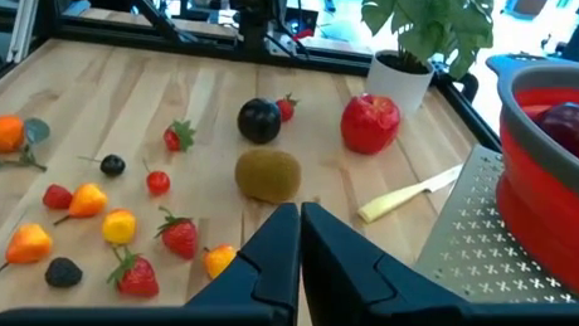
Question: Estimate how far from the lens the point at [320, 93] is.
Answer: 69.6 centimetres

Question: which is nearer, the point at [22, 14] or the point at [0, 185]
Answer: the point at [0, 185]

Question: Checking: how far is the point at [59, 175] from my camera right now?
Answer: 42.8 centimetres

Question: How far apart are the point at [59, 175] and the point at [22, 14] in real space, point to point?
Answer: 36.7 centimetres

